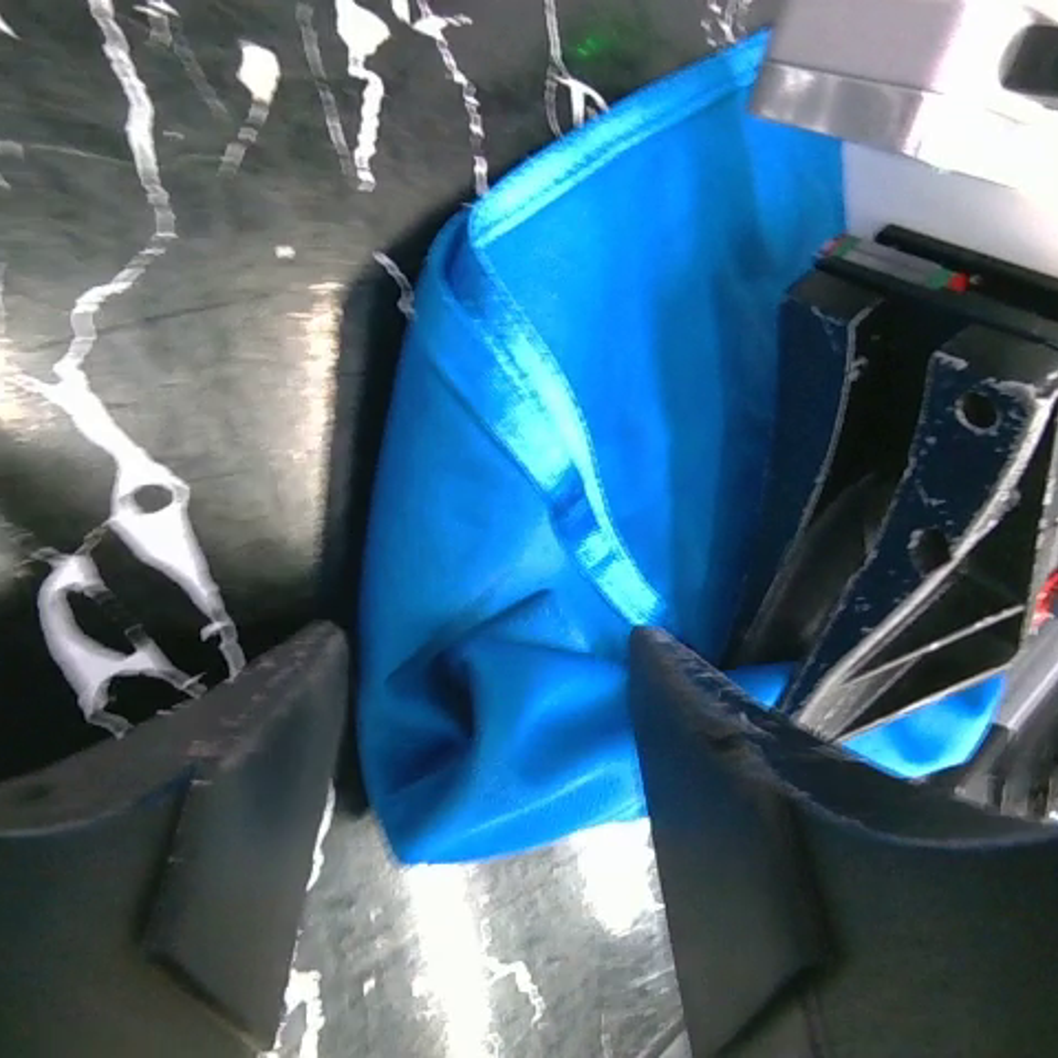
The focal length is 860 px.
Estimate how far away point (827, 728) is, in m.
0.20
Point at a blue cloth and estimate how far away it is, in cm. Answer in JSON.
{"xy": [580, 430], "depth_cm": 14.7}
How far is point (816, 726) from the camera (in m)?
0.20
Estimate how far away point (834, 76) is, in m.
0.14
